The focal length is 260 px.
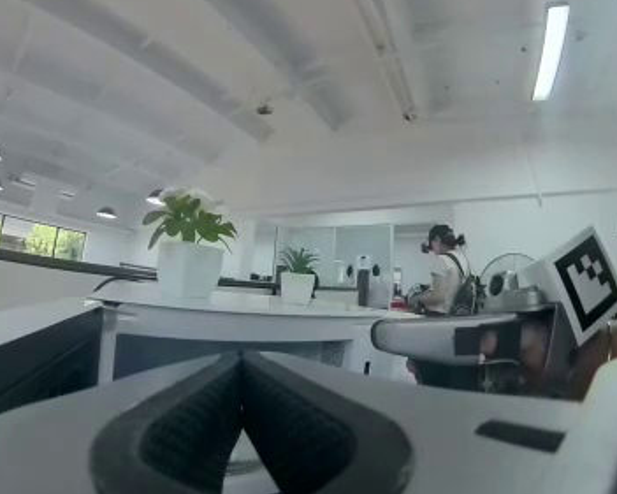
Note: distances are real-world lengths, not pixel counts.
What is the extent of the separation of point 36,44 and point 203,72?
2.334 metres

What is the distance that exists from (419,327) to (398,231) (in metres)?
4.502

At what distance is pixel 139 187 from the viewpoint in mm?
4862

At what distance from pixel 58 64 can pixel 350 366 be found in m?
4.473

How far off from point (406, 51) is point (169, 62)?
113.23 inches

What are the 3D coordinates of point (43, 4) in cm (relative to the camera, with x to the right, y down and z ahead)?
(-262.7, -257.9, 115.3)

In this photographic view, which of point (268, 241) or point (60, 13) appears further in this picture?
point (268, 241)

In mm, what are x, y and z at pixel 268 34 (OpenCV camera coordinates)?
(-324, -2353, 2383)

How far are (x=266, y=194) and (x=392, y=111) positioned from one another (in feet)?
8.208

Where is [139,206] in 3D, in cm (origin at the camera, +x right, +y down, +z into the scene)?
(-370.0, -84.8, 501.0)

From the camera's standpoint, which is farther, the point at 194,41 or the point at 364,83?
the point at 364,83

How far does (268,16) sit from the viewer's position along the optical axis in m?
2.147

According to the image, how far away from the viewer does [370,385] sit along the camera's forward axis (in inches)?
3.09

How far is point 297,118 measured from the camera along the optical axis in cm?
390.4

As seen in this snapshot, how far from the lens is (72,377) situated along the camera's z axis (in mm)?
117

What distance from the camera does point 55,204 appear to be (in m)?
3.708

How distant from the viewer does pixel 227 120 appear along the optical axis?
3755mm

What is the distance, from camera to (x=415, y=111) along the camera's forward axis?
11.099ft

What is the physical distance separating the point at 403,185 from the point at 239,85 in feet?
8.916

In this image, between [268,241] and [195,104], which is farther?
[268,241]

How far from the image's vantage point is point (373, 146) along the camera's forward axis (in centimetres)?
395.7
